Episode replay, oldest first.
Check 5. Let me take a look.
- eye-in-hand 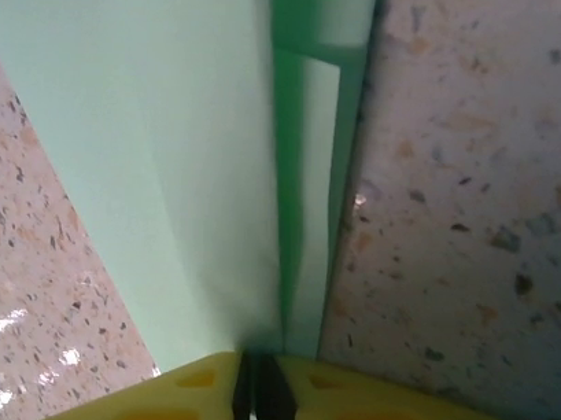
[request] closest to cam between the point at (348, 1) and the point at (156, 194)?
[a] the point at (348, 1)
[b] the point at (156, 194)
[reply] a
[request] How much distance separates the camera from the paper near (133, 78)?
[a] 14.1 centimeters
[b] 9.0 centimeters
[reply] b
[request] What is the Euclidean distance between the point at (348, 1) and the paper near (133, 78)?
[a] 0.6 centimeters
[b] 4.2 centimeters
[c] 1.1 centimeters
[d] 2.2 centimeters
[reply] b
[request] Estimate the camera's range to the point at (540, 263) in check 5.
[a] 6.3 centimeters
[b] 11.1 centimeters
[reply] a
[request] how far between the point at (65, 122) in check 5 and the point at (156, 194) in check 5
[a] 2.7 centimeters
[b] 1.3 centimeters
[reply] a
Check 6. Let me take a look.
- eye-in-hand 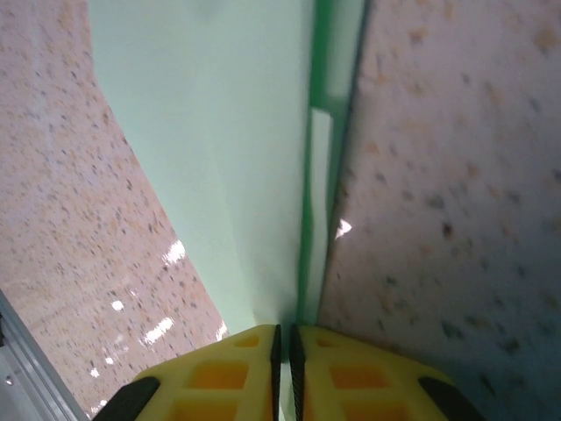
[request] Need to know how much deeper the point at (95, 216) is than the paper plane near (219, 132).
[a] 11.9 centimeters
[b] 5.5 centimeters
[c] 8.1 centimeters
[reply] b
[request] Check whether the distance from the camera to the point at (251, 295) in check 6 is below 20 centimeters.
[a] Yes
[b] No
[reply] a
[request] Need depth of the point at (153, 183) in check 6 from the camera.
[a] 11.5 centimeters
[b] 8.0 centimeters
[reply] a
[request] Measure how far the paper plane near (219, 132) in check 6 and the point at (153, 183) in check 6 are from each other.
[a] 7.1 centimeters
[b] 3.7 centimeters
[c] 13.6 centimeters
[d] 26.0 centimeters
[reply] b
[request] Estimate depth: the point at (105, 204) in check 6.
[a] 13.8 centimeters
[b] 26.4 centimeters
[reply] a
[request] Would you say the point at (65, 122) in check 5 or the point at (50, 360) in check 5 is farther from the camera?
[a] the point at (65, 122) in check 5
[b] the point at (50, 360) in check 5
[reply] b
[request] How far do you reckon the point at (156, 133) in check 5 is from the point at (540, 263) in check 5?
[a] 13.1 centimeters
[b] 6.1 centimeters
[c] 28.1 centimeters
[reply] b
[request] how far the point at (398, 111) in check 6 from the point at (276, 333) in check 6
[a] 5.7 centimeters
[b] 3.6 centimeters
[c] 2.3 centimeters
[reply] a
